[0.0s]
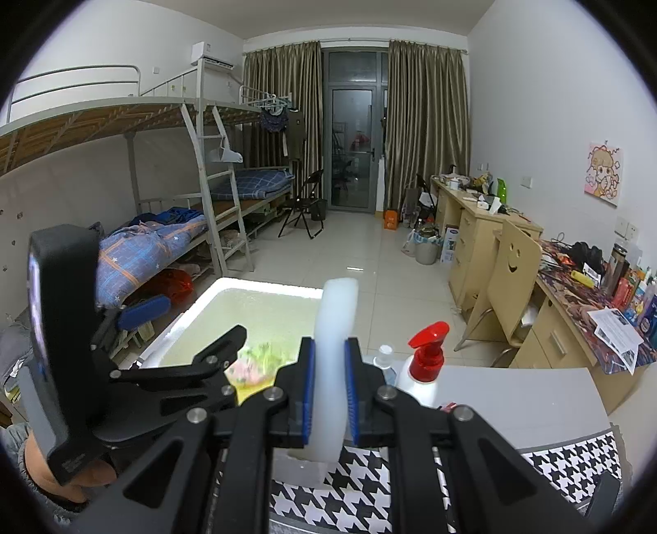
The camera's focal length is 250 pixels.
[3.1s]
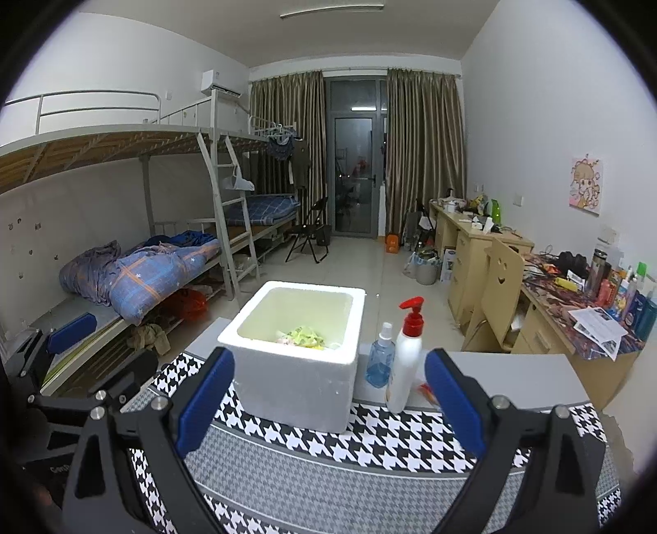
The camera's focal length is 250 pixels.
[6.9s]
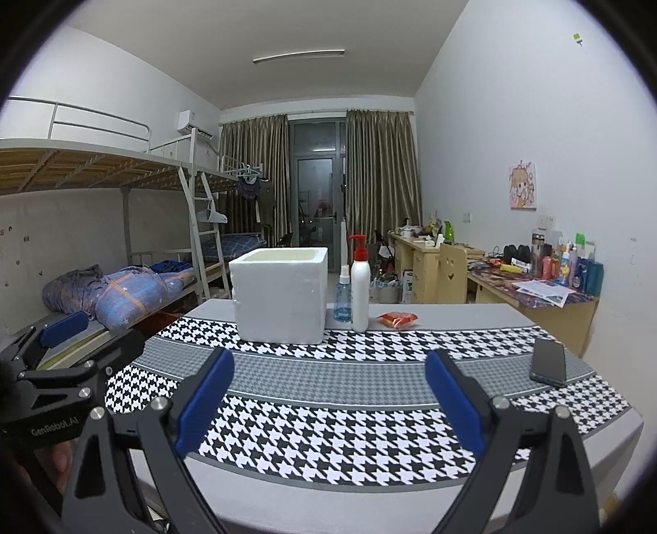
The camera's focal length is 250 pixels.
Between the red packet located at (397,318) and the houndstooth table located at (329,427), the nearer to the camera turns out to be the houndstooth table.
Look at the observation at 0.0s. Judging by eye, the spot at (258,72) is 2.77 m from the camera.
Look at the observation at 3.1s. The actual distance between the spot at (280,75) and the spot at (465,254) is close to 3.82 m.
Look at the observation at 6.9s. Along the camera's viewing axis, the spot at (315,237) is 4.18 m out.
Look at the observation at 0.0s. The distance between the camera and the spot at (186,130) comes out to 2.24 m.
